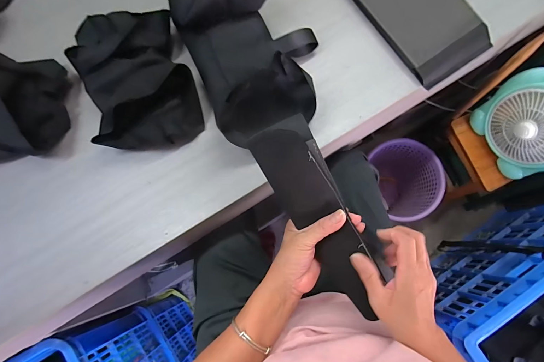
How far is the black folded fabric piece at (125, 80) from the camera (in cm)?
42.0
